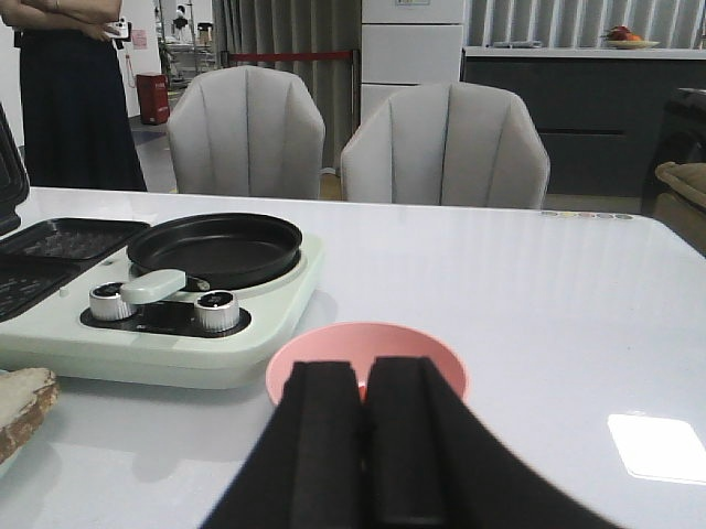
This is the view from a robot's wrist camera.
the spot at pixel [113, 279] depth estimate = 486mm
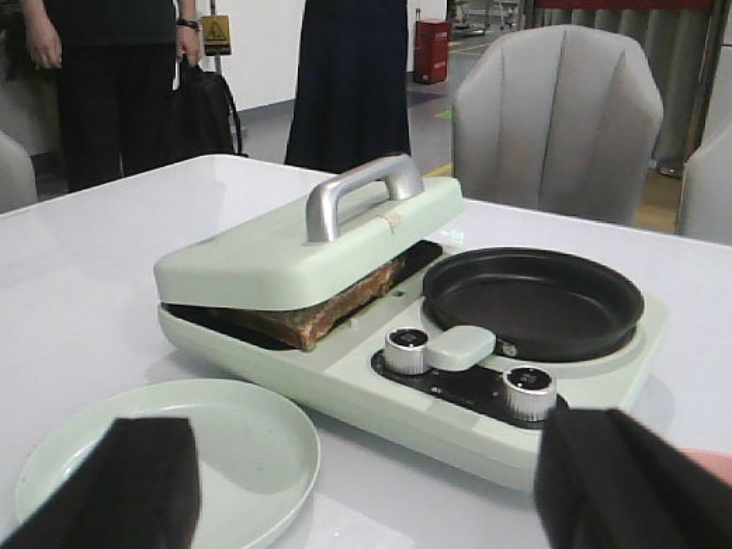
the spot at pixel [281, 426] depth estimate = 484mm
